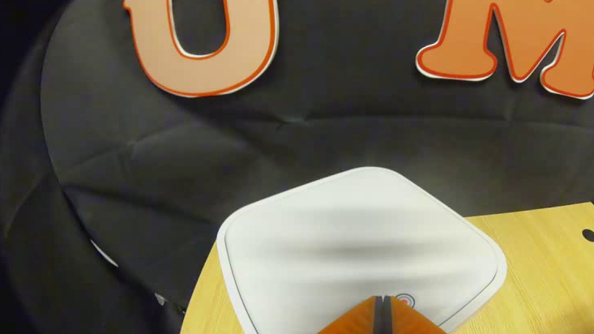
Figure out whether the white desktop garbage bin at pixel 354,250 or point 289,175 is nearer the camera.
The white desktop garbage bin at pixel 354,250.
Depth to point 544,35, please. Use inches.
8 inches.
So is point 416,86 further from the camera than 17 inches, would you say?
No.
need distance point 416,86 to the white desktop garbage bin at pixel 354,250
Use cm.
29 centimeters.
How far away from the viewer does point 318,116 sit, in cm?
42 centimeters.
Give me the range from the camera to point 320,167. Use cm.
50 centimeters.
